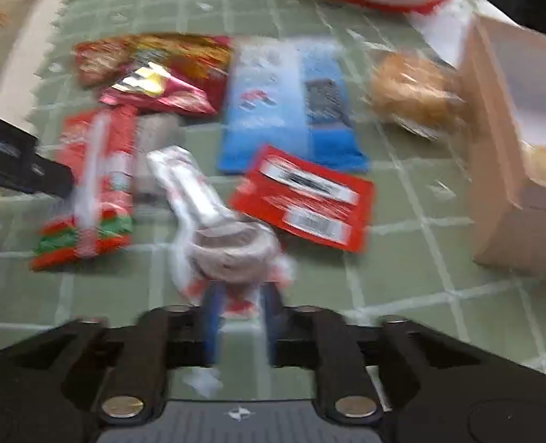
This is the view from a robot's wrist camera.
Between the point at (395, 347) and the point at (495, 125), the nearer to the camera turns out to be the point at (395, 347).
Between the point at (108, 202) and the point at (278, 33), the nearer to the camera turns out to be the point at (108, 202).
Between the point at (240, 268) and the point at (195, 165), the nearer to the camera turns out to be the point at (240, 268).
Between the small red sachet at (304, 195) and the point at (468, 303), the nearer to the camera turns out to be the point at (468, 303).
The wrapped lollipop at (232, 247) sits 201 millimetres from the camera.
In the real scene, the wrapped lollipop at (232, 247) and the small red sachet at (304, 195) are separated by 54 millimetres, point to point.
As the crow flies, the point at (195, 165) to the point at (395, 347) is 187 millimetres.
